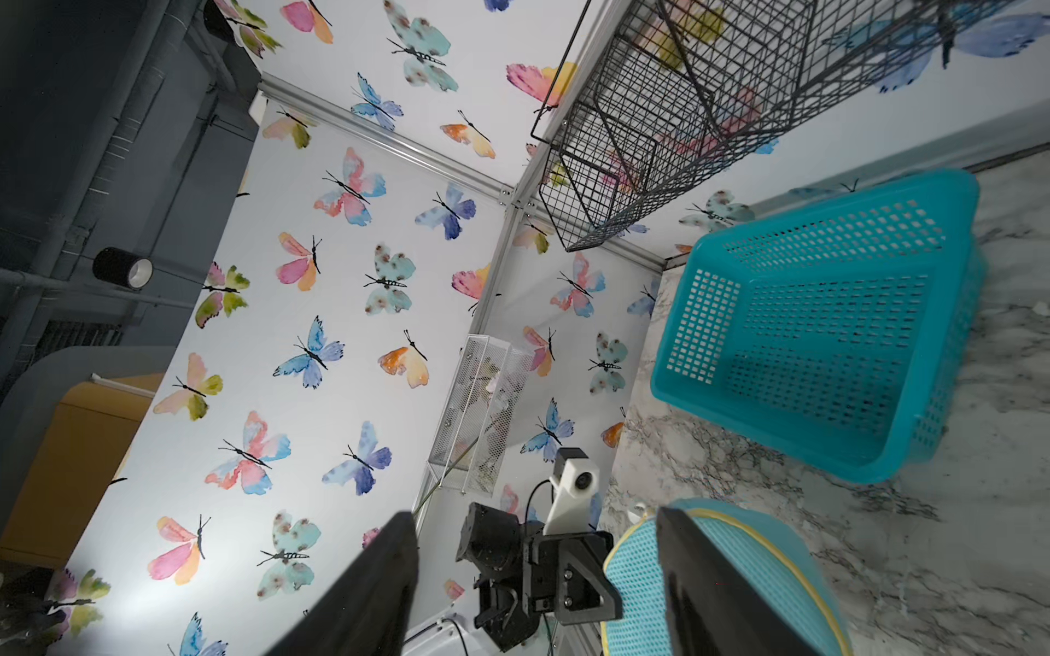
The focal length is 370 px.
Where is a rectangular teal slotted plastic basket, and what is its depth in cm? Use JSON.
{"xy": [815, 343], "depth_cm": 47.7}
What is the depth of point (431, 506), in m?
0.800
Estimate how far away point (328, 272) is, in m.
0.787
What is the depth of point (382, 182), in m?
0.804
